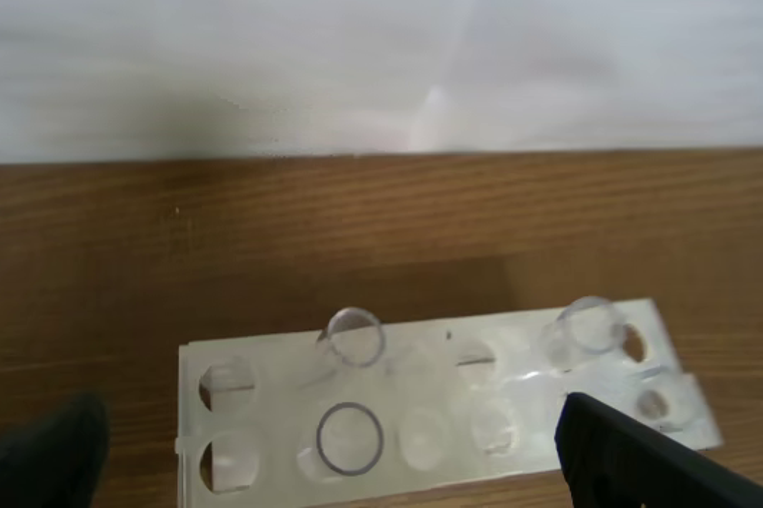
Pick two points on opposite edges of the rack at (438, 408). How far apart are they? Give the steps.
Actual size ≈ 18.3 cm
Edge pixels: (177, 429), (676, 357)
Size in pixels = √((676 - 177)² + (429 - 357)²) = 504 px
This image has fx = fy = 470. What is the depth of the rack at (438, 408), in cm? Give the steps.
Depth = focal length · actual size / size in pixels = 470 · 18.3 / 504 = 17.1 cm
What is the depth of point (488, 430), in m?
0.157
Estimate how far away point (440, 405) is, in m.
0.157
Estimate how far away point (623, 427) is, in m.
0.079
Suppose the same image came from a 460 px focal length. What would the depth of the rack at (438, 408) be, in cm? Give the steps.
Depth = focal length · actual size / size in pixels = 460 · 18.3 / 504 = 16.7 cm
